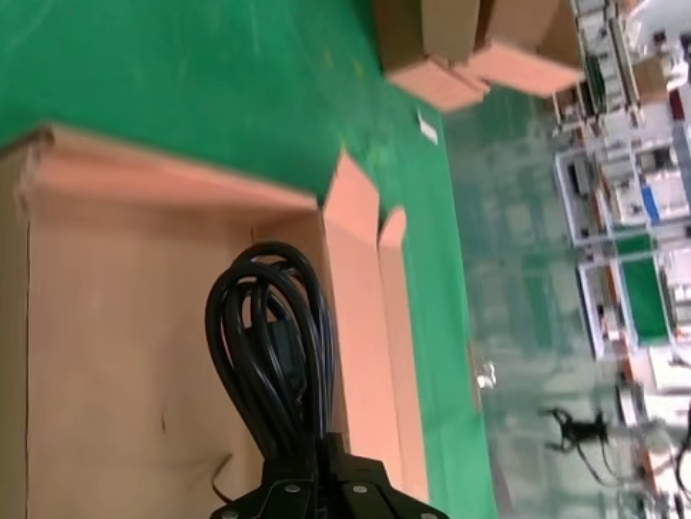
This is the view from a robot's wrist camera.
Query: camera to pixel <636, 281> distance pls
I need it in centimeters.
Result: 474.4 cm
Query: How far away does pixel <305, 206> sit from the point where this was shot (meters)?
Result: 0.317 m
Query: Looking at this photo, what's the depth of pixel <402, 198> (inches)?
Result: 22.1 in
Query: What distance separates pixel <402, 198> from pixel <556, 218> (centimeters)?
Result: 455.2 cm
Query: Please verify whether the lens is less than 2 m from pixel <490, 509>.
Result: yep
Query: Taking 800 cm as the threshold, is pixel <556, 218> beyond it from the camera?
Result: nope
